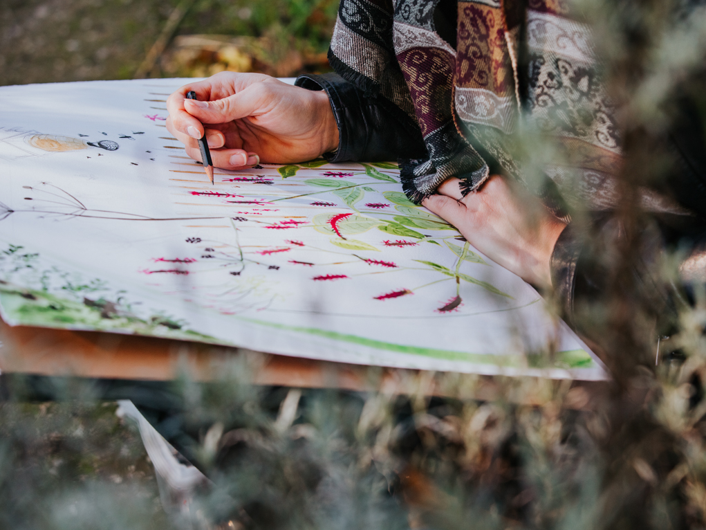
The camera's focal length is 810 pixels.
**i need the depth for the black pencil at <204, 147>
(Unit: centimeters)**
64.0 centimeters

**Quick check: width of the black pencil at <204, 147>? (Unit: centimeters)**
0.7 centimeters

